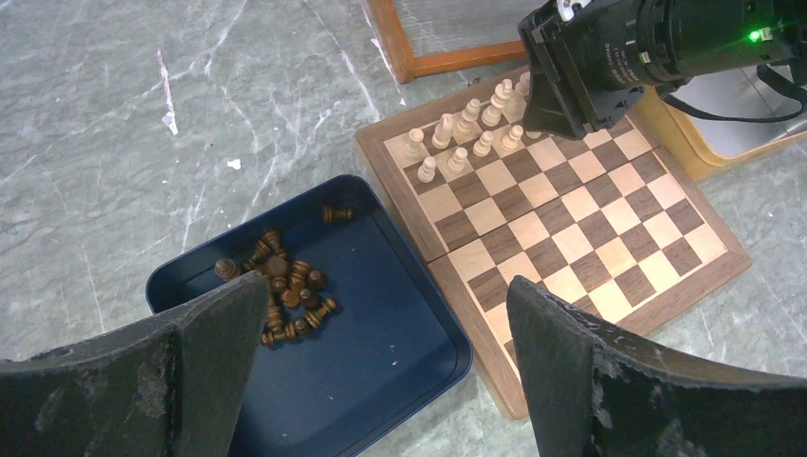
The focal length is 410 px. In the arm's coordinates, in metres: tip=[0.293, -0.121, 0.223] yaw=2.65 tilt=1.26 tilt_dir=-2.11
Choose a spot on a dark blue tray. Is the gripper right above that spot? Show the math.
Dark blue tray: at (340, 385)
Spot straight below the gripper: (363, 342)
Error right in the picture: about -0.018 m
Error up in the picture: about -0.034 m
Picture right, in the arm's axes = (cos(yaw), sin(yaw)) = (cos(2.65), sin(2.65)) = (-0.882, 0.472)
Picture up, in the arm's axes = (-sin(yaw), cos(yaw)) = (-0.472, -0.882)
Move = error right * picture right + error up * picture up = -0.018 * (-0.882, 0.472) + (-0.034) * (-0.472, -0.882) = (0.032, 0.021) m
Goal = tip + move = (0.293, -0.121) + (0.032, 0.021) = (0.325, -0.100) m
Distance to move = sqrt(0.032^2 + 0.021^2) = 0.038 m
Lined up (within 0.02 m)? 0.038 >= 0.02, so no
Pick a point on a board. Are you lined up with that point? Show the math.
Board: at (583, 216)
Spot straight below the gripper: (363, 342)
Error right in the picture: about 0.202 m
Error up in the picture: about 0.116 m
Picture right, in the arm's axes = (cos(yaw), sin(yaw)) = (cos(2.65), sin(2.65)) = (-0.882, 0.472)
Picture up, in the arm's axes = (-sin(yaw), cos(yaw)) = (-0.472, -0.882)
Move = error right * picture right + error up * picture up = 0.202 * (-0.882, 0.472) + 0.116 * (-0.472, -0.882) = (-0.233, -0.007) m
Goal = tip + move = (0.293, -0.121) + (-0.233, -0.007) = (0.060, -0.128) m
Distance to move = sqrt((-0.233)^2 + (-0.007)^2) = 0.233 m
Lined up (within 0.02 m)? 0.233 >= 0.02, so no
